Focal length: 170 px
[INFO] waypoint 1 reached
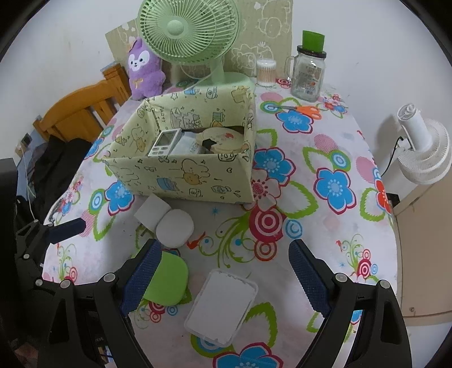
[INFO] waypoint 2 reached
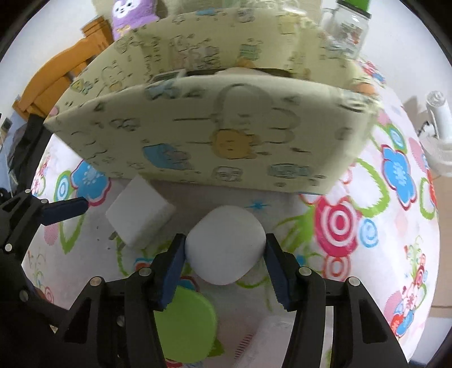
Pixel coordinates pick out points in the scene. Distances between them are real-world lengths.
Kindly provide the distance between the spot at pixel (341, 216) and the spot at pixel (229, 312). 12.0 centimetres
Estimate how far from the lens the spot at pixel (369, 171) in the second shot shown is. 13.5 centimetres
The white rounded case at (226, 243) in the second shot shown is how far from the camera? 10.7 centimetres
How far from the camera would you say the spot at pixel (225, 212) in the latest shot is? 11.5 centimetres
